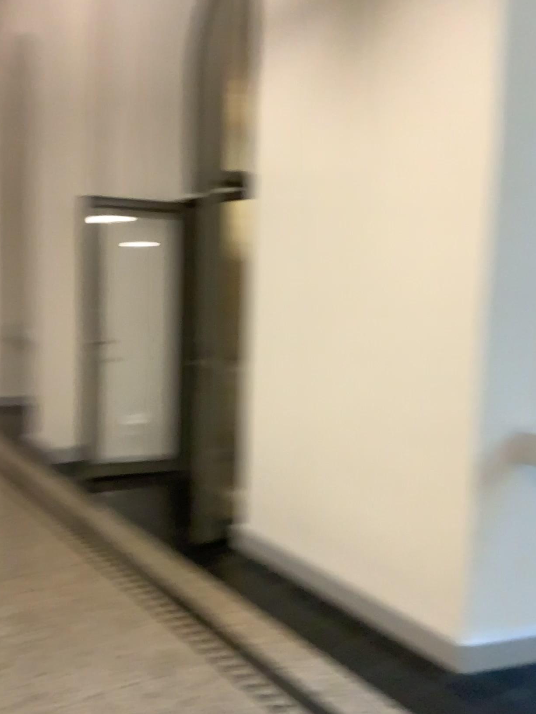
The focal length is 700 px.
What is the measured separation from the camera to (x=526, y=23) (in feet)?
8.16

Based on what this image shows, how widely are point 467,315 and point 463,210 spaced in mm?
401

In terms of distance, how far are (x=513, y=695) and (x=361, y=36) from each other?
9.00ft

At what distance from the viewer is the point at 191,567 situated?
3.73 m

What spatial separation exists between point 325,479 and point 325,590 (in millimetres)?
526

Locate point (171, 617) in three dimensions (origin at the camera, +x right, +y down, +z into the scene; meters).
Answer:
(-0.43, 1.15, 3.12)

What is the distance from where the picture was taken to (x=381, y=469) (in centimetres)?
306

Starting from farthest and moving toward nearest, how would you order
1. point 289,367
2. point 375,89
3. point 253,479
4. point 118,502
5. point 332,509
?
point 118,502, point 253,479, point 289,367, point 332,509, point 375,89

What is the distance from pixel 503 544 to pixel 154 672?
1445mm

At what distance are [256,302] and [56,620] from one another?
6.07 ft

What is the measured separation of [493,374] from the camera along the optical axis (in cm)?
264

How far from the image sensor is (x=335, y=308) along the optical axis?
10.8 ft

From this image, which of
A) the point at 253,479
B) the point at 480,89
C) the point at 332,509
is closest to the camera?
the point at 480,89

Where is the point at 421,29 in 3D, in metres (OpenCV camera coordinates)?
(0.61, -1.31, 2.81)

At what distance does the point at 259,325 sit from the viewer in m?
3.81

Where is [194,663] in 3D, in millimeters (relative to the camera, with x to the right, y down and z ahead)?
(-286, 1192, 2735)

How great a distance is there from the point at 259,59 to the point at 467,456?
2374 millimetres

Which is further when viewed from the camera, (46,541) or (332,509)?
(46,541)

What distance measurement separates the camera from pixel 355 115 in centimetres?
313

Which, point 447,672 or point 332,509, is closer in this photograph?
point 447,672

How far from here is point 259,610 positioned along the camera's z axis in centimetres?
321

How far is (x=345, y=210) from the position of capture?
3206mm

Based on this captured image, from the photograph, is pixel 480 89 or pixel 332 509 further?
pixel 332 509
